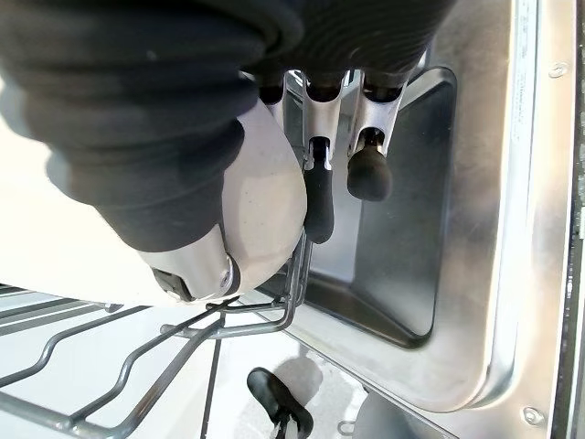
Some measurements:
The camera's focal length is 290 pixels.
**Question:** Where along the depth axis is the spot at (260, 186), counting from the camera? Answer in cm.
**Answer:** 9.8 cm

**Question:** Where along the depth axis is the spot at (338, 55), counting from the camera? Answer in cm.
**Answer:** 7.4 cm

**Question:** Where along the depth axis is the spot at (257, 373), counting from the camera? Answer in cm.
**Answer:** 75.2 cm

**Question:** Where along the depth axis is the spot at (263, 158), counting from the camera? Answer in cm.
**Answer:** 9.5 cm

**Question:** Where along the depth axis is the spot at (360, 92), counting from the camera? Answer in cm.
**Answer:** 11.5 cm

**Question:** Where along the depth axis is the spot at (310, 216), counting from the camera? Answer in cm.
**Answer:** 13.7 cm

